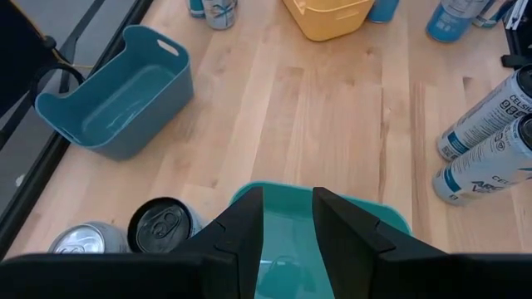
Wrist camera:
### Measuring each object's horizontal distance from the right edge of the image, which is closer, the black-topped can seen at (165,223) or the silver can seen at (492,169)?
the silver can

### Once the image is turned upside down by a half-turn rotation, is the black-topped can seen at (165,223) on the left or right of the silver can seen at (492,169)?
right

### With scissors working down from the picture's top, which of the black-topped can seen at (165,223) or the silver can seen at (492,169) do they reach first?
the silver can

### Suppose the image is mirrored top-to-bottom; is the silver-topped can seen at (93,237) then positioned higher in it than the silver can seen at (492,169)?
yes

